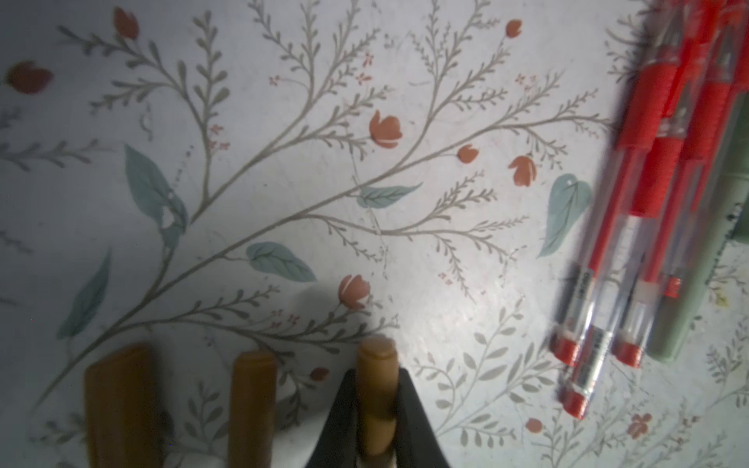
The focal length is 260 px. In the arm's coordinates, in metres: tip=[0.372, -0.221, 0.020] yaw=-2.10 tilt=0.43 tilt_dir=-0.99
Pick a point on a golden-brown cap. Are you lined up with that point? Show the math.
Golden-brown cap: pixel (377, 360)
Going straight down, the gripper lands at: (374, 382)
Gap right in the picture ≈ -0.003 m
Gap up in the picture ≈ 0.019 m
Picture right, in the arm's axes = (cos(yaw), sin(yaw)) = (cos(-2.10), sin(-2.10)) = (-0.505, -0.863)
Picture up, in the arm's axes = (-sin(yaw), cos(yaw)) = (0.863, -0.505)
Move = gap right × picture right + gap up × picture up = -0.003 × (-0.505, -0.863) + 0.019 × (0.863, -0.505) = (0.018, -0.007) m
Goal = tip + move = (0.372, -0.221) + (0.018, -0.007) = (0.390, -0.228) m
Length of the move = √(0.018² + (-0.007)²) = 0.019 m
Lined up (within 0.02 m)? 0.019 < 0.02, so yes
